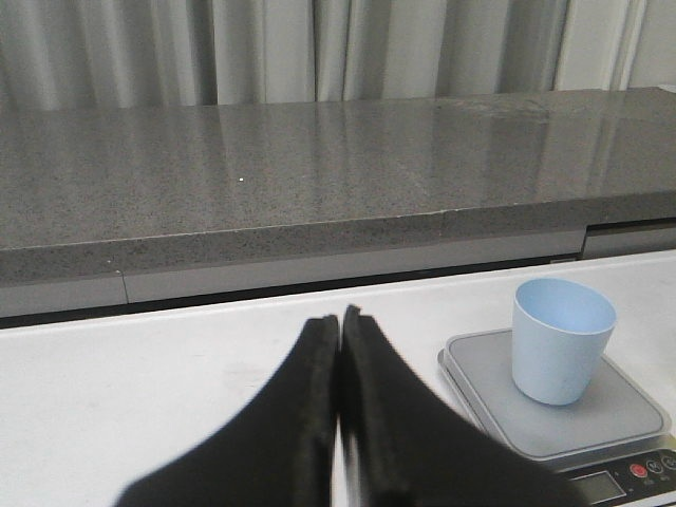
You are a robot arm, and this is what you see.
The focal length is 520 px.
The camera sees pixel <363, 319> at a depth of 11.9 cm.
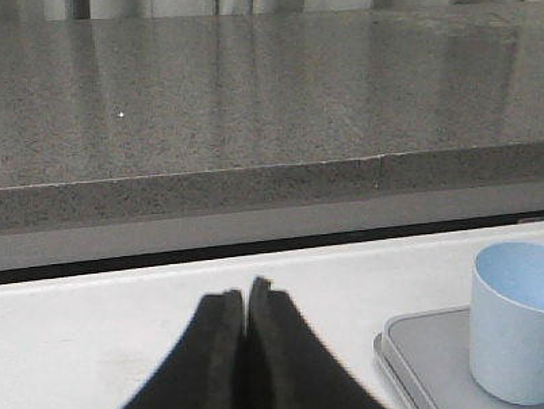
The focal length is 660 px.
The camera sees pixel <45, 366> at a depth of 50.4 cm.
